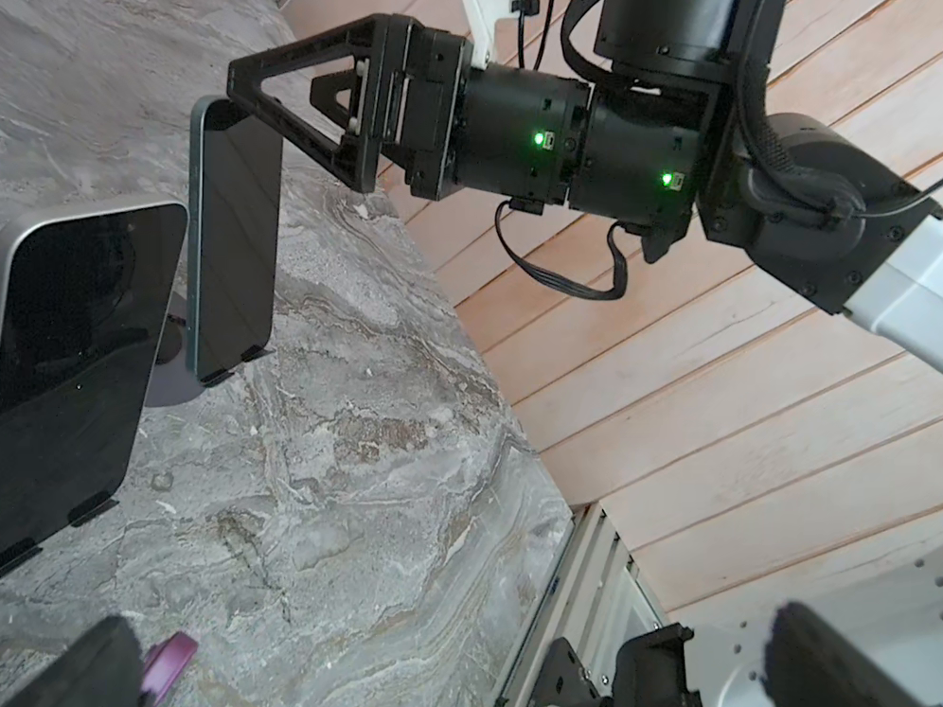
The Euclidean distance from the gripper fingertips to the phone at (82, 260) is 0.17 metres.
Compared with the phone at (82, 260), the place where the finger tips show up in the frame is lower.
